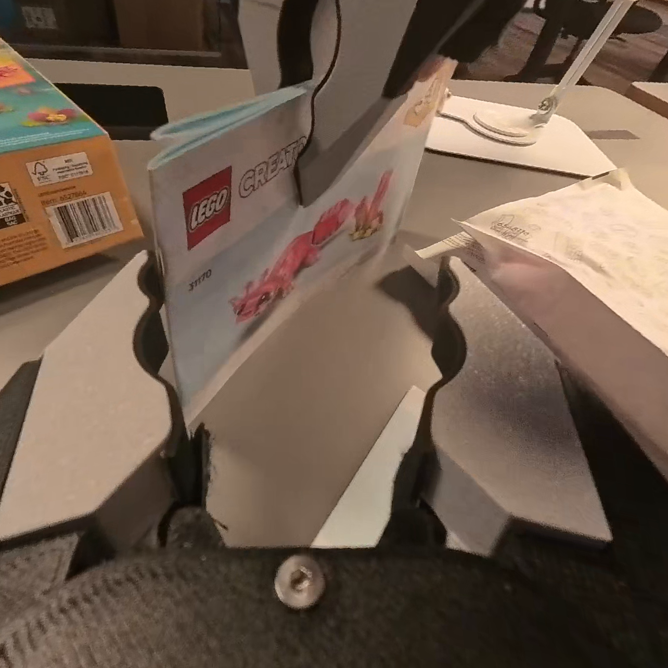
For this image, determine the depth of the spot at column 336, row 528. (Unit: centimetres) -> 17.1 cm
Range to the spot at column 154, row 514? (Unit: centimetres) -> 6.9 cm
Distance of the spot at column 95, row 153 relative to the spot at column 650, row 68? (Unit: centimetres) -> 484.9 cm
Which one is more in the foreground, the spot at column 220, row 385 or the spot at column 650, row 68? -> the spot at column 220, row 385
